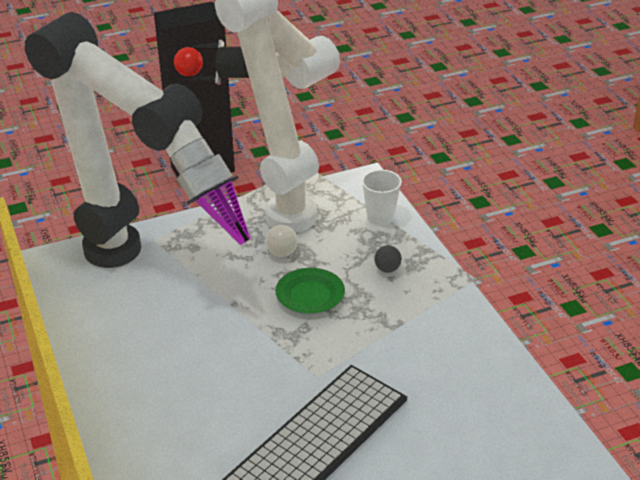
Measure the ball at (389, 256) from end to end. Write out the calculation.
Real span: about 5.5 cm
Edges: (378, 268), (397, 249)
Span in the image = sqrt((397 - 378)^2 + (268 - 249)^2) = 27 px
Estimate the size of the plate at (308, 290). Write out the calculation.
Real span: about 13.7 cm
Edges: (276, 294), (344, 286)
Span in the image = sqrt((344 - 276)^2 + (294 - 286)^2) = 68 px
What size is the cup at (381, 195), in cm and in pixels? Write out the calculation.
Real span: about 12.0 cm
Edges: (381, 170), (381, 225)
Span in the image = 225 - 170 = 55 px
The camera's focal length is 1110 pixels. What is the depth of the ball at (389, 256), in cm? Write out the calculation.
Distance from the camera = focal length * real span / span in the image = 1110 * 5.5 / 27 = 226.1 cm
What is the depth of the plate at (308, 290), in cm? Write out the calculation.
Distance from the camera = focal length * real span / span in the image = 1110 * 13.7 / 68 = 223.6 cm
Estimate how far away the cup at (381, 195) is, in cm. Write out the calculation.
Distance from the camera = focal length * real span / span in the image = 1110 * 12.0 / 55 = 242.2 cm
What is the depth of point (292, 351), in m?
2.114
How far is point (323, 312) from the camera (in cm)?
219.9
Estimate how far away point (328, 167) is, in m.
3.958
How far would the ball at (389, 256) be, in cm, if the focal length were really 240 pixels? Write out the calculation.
Distance from the camera = focal length * real span / span in the image = 240 * 5.5 / 27 = 48.9 cm
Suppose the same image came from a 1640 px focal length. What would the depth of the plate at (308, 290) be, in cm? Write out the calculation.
Distance from the camera = focal length * real span / span in the image = 1640 * 13.7 / 68 = 330.4 cm
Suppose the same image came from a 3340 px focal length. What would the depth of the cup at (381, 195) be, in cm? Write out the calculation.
Distance from the camera = focal length * real span / span in the image = 3340 * 12.0 / 55 = 728.7 cm
